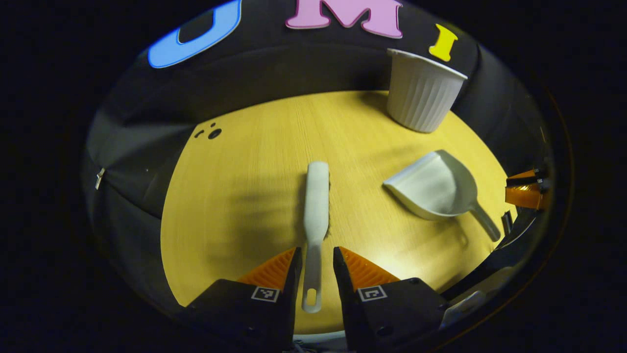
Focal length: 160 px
Input: How far away does the dustpan near (434, 187) sit from the point where this was shot, in centimeters? Leave out the unit.
Output: 26.8
Input: Relative to the camera, is the small white broom near (315, 201) farther off than the yellow round table near (245, 196)? Return a boolean.
Output: false
Input: I want to know how far the spot at pixel (381, 281) is from the camera. [centimeters] Leave out the unit.
Output: 8.1
Input: At what distance from the camera does the spot at pixel (179, 194) appear, in centimeters? Leave out the unit.
Output: 29.8
Input: For the spot at pixel (229, 90) and the spot at pixel (281, 264), which is farther from the camera?
Output: spot at pixel (229, 90)
Input: please estimate depth for the spot at pixel (304, 147)
[centimeters] Leave out the unit.
Output: 34.8
Input: Depth-wise, which is further back, the spot at pixel (338, 187) or the spot at pixel (256, 255)?
Output: spot at pixel (338, 187)
Input: Estimate how far the small white broom near (315, 201) lies from the dustpan near (434, 187) in the physical scene. [centimeters] Leave out the unit.
Output: 27.0
